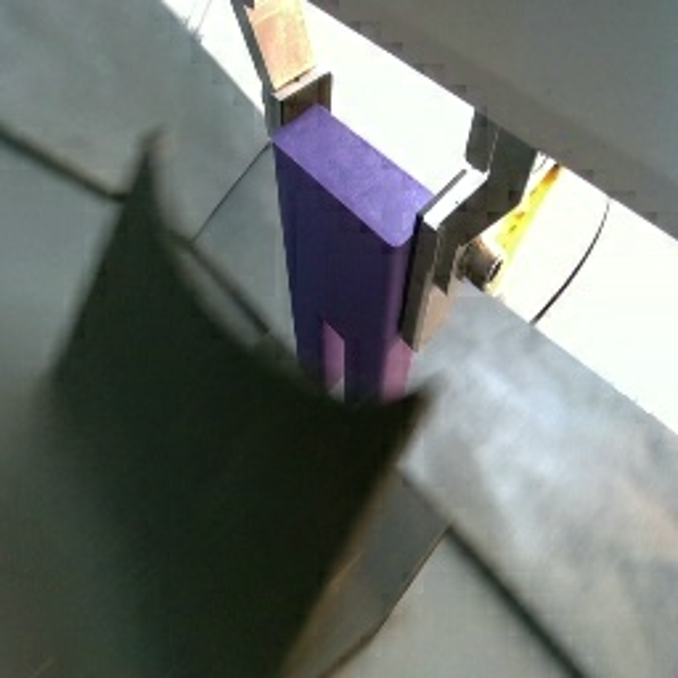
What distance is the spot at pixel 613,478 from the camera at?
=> 312mm
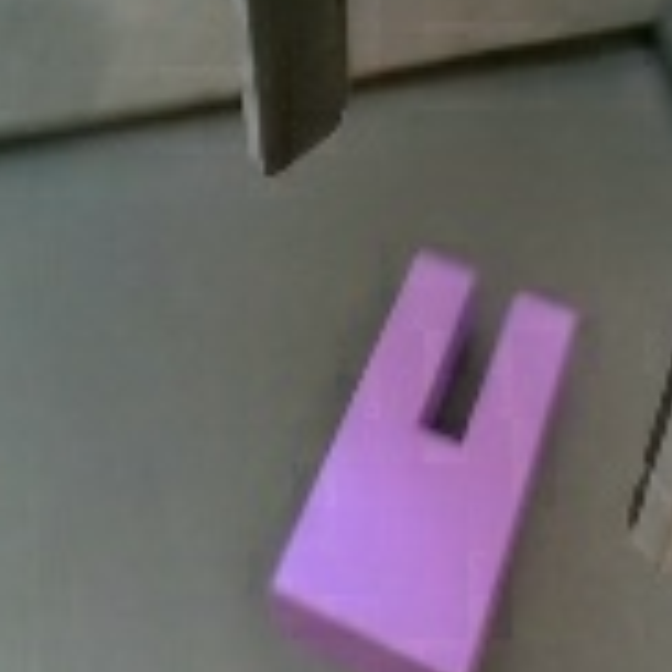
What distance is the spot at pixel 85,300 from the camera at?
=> 296mm
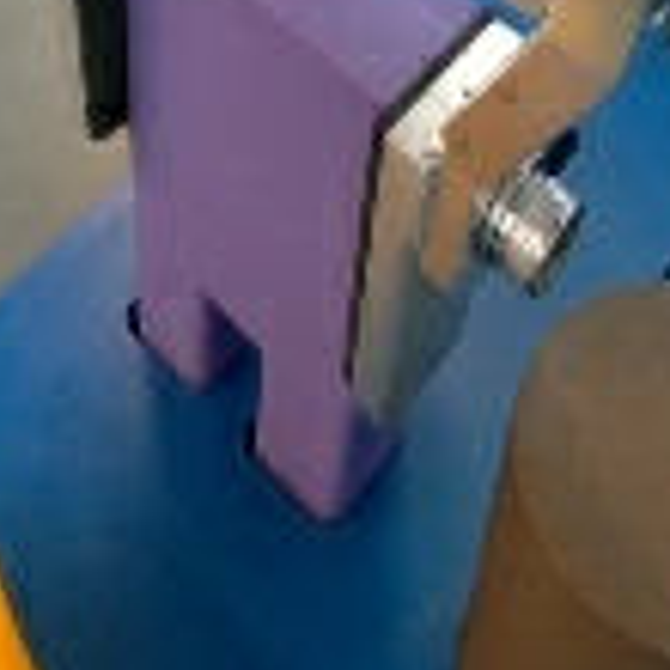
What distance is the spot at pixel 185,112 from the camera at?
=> 141mm
